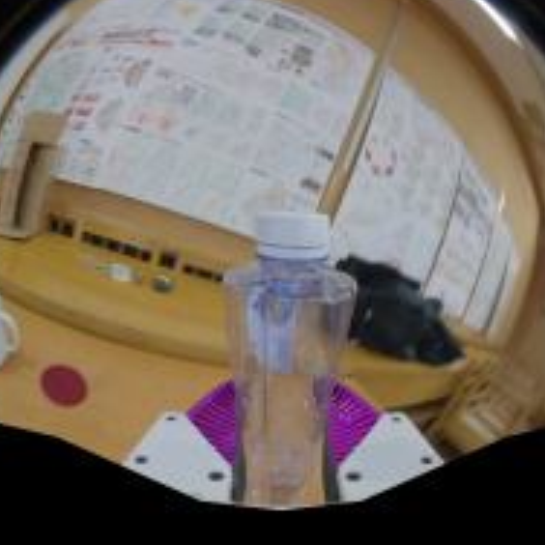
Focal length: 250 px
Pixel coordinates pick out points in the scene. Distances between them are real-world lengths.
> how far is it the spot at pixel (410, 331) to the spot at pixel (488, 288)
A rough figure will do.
Straight line: 205 cm.
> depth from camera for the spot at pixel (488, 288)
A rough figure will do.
That's 186 cm.
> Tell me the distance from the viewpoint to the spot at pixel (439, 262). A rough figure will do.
About 140 cm.
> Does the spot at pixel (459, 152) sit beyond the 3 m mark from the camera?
no
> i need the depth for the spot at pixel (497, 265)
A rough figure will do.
The camera is 183 cm from the spot at pixel (497, 265).
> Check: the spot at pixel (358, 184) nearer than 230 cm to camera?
yes
